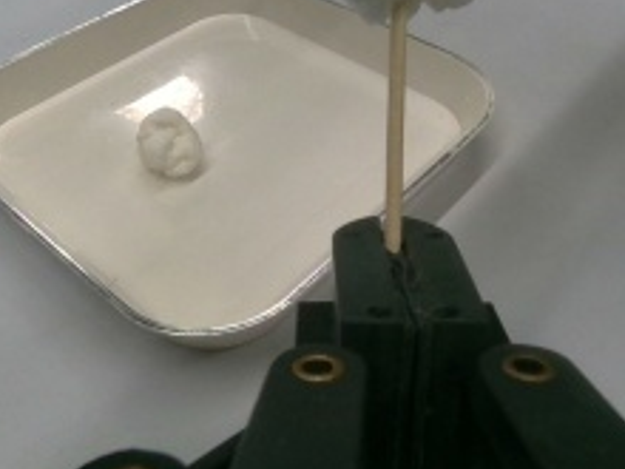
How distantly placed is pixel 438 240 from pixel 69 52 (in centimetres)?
19.3

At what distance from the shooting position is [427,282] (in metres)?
0.087

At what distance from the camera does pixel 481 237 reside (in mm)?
194

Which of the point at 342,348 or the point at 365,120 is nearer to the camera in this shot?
the point at 342,348

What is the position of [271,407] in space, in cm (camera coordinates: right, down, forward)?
(-0.4, 1.8, 6.5)

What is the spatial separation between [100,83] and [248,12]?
0.075 m

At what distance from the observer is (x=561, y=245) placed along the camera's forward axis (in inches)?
7.54

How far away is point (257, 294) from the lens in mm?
178

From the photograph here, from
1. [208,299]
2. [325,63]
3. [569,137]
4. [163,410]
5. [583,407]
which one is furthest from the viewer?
[325,63]

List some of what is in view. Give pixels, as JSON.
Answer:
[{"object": "thin wooden stick", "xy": [396, 117]}]

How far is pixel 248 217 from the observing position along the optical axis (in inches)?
7.78

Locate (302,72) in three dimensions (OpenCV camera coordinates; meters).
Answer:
(-0.004, -0.065, 0.249)

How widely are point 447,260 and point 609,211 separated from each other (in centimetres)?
13.4

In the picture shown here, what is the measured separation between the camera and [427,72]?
9.25 inches

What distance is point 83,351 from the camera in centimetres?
16.8

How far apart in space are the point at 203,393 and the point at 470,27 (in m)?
0.205

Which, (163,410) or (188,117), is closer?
(163,410)

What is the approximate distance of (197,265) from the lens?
7.29 inches
